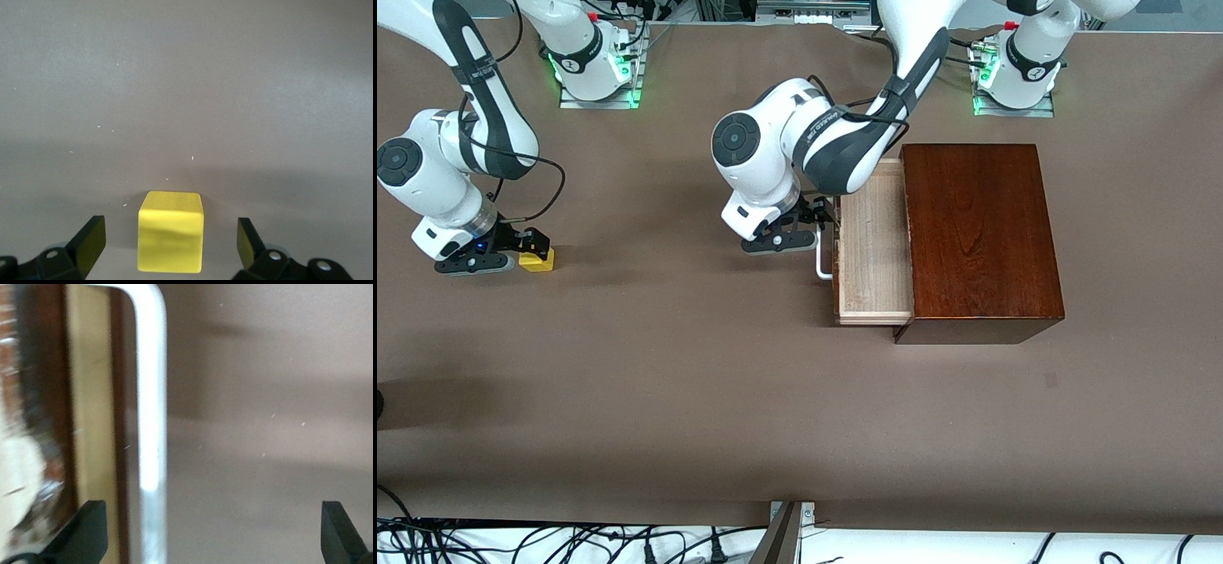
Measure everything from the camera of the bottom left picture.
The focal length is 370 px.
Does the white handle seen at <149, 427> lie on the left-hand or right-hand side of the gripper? Left.
